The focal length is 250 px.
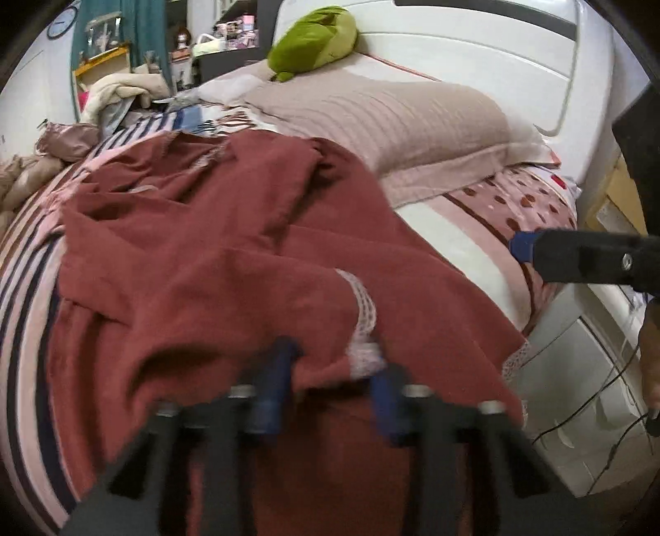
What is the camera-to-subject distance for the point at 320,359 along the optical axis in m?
0.111

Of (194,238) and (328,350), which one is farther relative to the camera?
(194,238)

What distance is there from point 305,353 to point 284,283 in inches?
1.47

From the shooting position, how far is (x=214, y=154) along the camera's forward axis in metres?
0.270

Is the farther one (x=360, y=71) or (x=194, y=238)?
(x=360, y=71)

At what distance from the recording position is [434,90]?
25.2cm

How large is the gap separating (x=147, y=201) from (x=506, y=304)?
29.7 cm

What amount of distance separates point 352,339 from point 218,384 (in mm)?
65

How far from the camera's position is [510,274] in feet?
0.536

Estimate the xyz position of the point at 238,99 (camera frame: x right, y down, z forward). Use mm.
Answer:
(-282, -558, 602)

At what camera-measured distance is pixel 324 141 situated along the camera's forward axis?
0.225 metres

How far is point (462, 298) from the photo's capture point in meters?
0.131

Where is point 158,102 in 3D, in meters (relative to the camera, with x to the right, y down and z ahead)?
(-0.792, -0.820, 0.750)

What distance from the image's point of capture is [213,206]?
167 mm

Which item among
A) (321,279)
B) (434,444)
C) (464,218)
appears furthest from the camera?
(464,218)

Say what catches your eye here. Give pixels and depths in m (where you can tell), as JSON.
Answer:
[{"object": "green plush toy", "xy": [313, 37]}, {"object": "red garment", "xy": [231, 247], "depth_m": 0.133}]

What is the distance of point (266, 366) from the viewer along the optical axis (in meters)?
0.091

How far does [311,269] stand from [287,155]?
0.118 metres
